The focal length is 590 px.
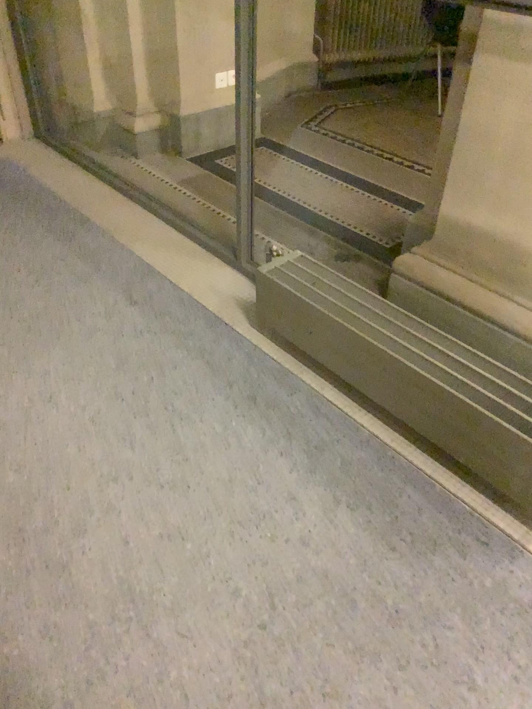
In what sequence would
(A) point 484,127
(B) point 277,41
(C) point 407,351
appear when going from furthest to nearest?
(B) point 277,41 > (A) point 484,127 > (C) point 407,351

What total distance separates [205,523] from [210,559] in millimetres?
107

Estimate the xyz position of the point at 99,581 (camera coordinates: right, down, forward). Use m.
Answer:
(-0.40, 0.56, 1.41)

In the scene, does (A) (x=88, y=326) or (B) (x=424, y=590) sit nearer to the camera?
(B) (x=424, y=590)

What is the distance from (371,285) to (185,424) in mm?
1112

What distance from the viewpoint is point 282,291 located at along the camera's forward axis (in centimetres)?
193

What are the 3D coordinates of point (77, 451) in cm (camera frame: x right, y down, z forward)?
(-55, 31, 172)

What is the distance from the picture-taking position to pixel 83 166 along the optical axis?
3.46 metres

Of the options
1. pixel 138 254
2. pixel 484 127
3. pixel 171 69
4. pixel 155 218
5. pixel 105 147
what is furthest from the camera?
pixel 105 147

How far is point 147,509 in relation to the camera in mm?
1572

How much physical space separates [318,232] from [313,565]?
5.54 ft

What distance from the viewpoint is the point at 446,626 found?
4.38ft

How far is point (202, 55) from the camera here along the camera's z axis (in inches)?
130

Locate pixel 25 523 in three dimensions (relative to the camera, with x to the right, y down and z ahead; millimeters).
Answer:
(-626, 461, 1531)

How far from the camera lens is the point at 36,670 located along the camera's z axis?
124 centimetres

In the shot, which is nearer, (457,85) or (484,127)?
(484,127)

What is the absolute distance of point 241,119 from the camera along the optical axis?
2145mm

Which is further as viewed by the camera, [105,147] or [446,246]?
[105,147]

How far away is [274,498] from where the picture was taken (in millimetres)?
1610

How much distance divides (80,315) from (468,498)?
1.51 meters

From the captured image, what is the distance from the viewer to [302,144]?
12.7 ft

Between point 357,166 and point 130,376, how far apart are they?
2210 millimetres

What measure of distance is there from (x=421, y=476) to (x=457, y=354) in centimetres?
36
